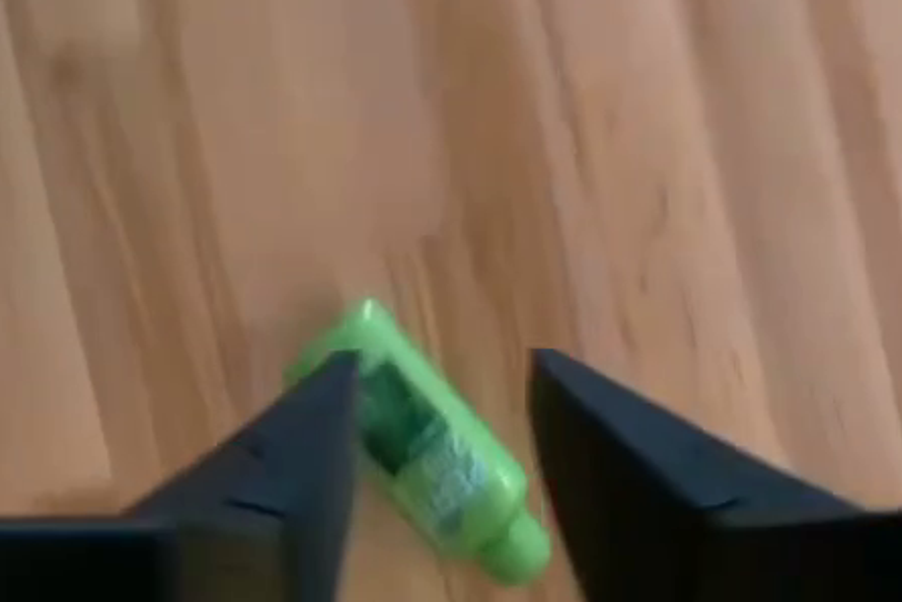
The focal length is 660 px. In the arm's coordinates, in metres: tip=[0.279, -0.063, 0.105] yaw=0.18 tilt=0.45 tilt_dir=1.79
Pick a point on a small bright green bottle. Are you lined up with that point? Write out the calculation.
Small bright green bottle: at (453, 479)
Going straight down, the gripper lands at: (429, 344)
Offset right in the image ≈ 0.006 m
Offset up in the image ≈ -0.038 m
Image right, in the arm's axes = (cos(yaw), sin(yaw)) = (cos(0.18), sin(0.18)) = (0.984, 0.179)
Image up, in the arm's axes = (-sin(yaw), cos(yaw)) = (-0.179, 0.984)
Move = offset right × image right + offset up × image up = 0.006 × (0.984, 0.179) + (-0.038) × (-0.179, 0.984) = (0.013, -0.036) m
Target = tip + move = (0.279, -0.063) + (0.013, -0.036) = (0.292, -0.099) m
Length of the move = √(0.013² + (-0.036)²) = 0.038 m
Lined up (within 0.02 m)? 0.038 ≥ 0.02, so no
